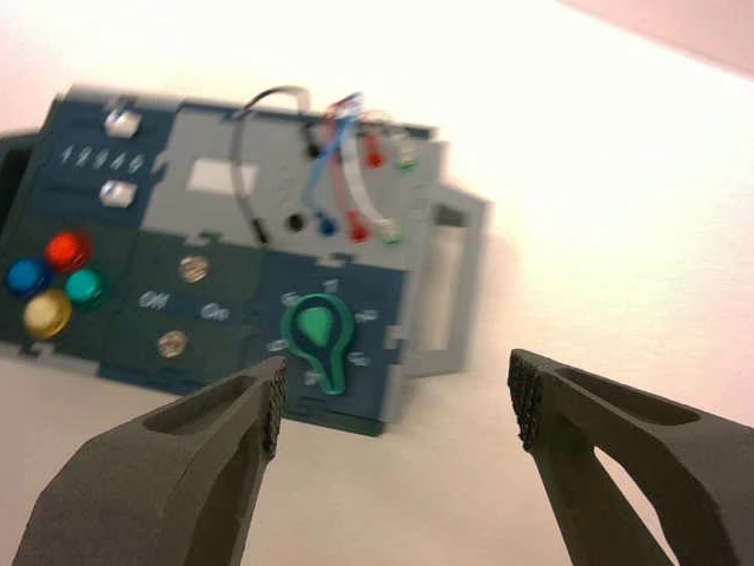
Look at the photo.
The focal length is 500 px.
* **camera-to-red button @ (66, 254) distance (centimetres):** 36
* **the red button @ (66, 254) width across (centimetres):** 3
